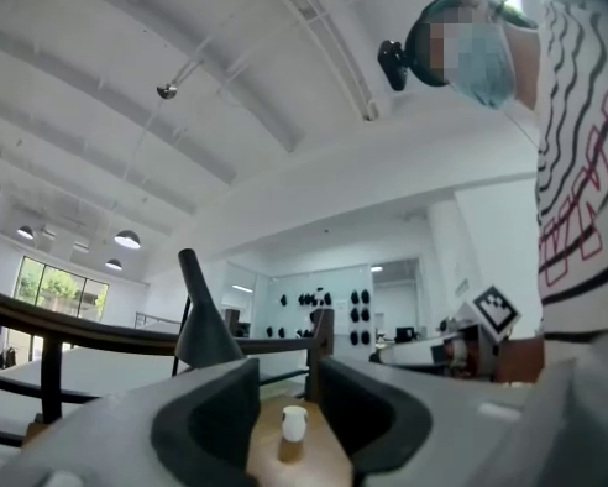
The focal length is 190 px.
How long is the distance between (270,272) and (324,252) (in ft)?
5.303

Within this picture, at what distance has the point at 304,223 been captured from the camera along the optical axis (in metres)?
2.263

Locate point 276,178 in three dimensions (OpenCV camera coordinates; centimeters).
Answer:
(-44.6, -109.0, 304.9)

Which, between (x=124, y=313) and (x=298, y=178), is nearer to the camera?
(x=298, y=178)

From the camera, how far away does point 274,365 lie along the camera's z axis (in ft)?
12.085

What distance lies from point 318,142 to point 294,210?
1.305 m

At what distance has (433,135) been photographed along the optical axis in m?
1.849

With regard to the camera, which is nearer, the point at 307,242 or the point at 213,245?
the point at 213,245

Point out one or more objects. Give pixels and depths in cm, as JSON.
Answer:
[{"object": "lamp", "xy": [200, 317], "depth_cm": 32.7}]

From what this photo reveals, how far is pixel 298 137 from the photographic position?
3011 millimetres

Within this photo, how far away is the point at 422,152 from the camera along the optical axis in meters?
1.826

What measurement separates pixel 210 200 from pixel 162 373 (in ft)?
12.553

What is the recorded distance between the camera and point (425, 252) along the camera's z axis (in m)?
3.454

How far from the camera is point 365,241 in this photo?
414.8 centimetres

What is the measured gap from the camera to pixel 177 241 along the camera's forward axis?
447.5 centimetres

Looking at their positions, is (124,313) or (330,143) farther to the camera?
(124,313)

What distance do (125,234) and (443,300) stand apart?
242.74 inches

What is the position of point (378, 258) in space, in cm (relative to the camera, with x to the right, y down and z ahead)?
(158.2, 30.3, 384.9)
